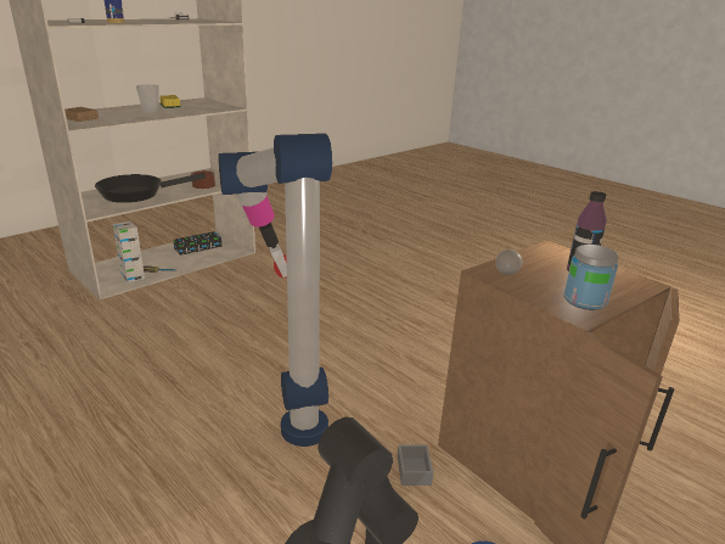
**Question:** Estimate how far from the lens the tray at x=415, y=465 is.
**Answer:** 1.39 metres

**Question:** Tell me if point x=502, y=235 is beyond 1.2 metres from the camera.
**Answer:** yes

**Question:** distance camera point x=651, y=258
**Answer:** 2.61 metres

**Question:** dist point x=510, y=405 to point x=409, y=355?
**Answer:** 0.62 metres

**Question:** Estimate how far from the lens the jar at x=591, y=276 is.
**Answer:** 1.08 metres

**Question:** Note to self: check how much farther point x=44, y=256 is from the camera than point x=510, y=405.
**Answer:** 1.16 metres

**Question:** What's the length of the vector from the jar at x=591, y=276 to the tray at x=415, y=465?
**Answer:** 0.62 metres

